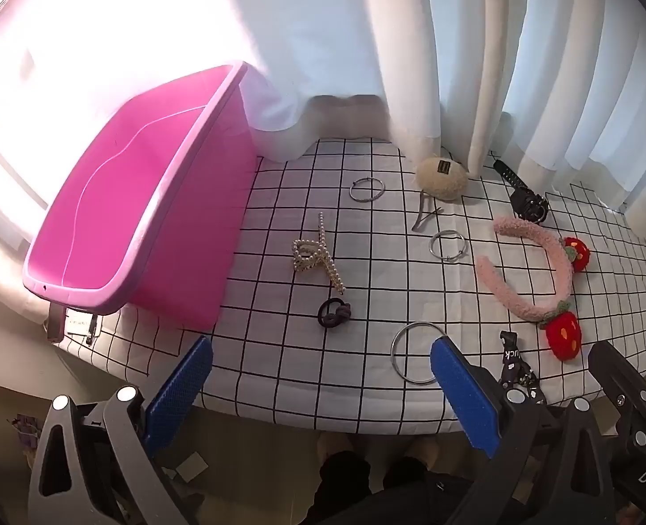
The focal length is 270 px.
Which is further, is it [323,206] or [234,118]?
[323,206]

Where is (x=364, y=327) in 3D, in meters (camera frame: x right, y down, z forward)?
(0.048, 0.074, 0.303)

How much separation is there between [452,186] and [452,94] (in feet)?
0.485

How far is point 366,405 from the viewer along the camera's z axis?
0.263m

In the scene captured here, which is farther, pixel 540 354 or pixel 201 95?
pixel 201 95

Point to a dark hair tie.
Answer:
[334,314]

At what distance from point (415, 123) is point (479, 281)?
0.758 feet

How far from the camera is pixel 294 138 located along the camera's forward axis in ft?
1.330

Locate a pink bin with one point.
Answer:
(145, 213)

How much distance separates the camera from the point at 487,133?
0.985ft

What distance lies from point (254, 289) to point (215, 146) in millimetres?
180

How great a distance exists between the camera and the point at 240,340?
310 mm

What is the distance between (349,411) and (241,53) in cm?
45.6

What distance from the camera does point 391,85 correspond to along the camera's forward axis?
0.306 metres

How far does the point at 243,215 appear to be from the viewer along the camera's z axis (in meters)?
0.388

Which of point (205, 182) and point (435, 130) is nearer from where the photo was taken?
point (205, 182)

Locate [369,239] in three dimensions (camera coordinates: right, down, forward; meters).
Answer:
(0.061, -0.030, 0.352)

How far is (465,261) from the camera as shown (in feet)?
1.061

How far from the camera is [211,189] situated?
27.4 centimetres
